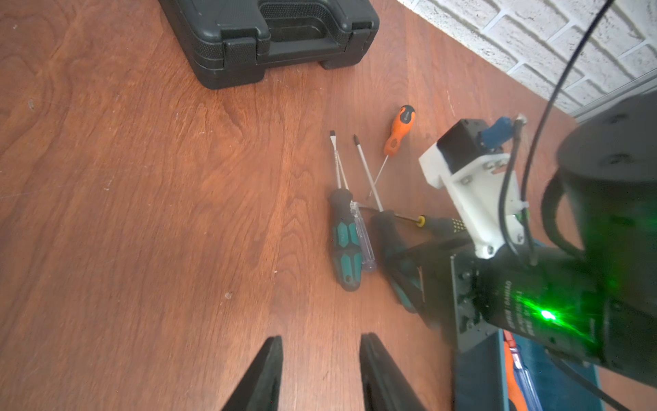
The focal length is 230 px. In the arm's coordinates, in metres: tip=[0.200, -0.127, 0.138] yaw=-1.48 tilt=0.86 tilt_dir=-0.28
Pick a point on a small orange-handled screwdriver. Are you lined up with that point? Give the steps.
Small orange-handled screwdriver: pixel (404, 119)
Where the gripper would land, going straight down: (267, 313)
Gap right in the picture ≈ 0.169 m
Gap up in the picture ≈ 0.232 m
Picture right, in the arm's axes = (cos(yaw), sin(yaw)) = (cos(-1.48), sin(-1.48)) = (0.091, -0.996)
Picture up, in the arm's axes = (-sin(yaw), cos(yaw)) = (0.996, 0.091)
Move = gap right × picture right + gap up × picture up = 0.169 × (0.091, -0.996) + 0.232 × (0.996, 0.091) = (0.246, -0.147) m
Target = tip + move = (0.200, -0.127) + (0.246, -0.147) = (0.446, -0.274) m
Length of the move = √(0.246² + (-0.147)²) = 0.287 m
Lined up (within 0.02 m)? 0.287 ≥ 0.02, so no
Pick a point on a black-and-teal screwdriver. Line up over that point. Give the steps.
Black-and-teal screwdriver: pixel (347, 253)
Where the gripper would land, going straight down: (267, 313)
Gap right in the picture ≈ 0.070 m
Gap up in the picture ≈ 0.051 m
Picture right, in the arm's axes = (cos(yaw), sin(yaw)) = (cos(-1.48), sin(-1.48)) = (0.091, -0.996)
Picture up, in the arm's axes = (-sin(yaw), cos(yaw)) = (0.996, 0.091)
Move = gap right × picture right + gap up × picture up = 0.070 × (0.091, -0.996) + 0.051 × (0.996, 0.091) = (0.057, -0.065) m
Target = tip + move = (0.200, -0.127) + (0.057, -0.065) = (0.257, -0.192) m
Length of the move = √(0.057² + (-0.065)²) = 0.086 m
Lined up before moving (within 0.02 m)? 0.086 ≥ 0.02, so no
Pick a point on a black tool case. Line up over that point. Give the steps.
Black tool case: pixel (238, 37)
Where the gripper would land, going straight down: (267, 313)
Gap right in the picture ≈ -0.054 m
Gap up in the picture ≈ 0.228 m
Picture right, in the arm's axes = (cos(yaw), sin(yaw)) = (cos(-1.48), sin(-1.48)) = (0.091, -0.996)
Picture up, in the arm's axes = (-sin(yaw), cos(yaw)) = (0.996, 0.091)
Move = gap right × picture right + gap up × picture up = -0.054 × (0.091, -0.996) + 0.228 × (0.996, 0.091) = (0.222, 0.075) m
Target = tip + move = (0.200, -0.127) + (0.222, 0.075) = (0.422, -0.052) m
Length of the move = √(0.222² + 0.075²) = 0.234 m
Lined up before moving (within 0.02 m)? 0.234 ≥ 0.02, so no
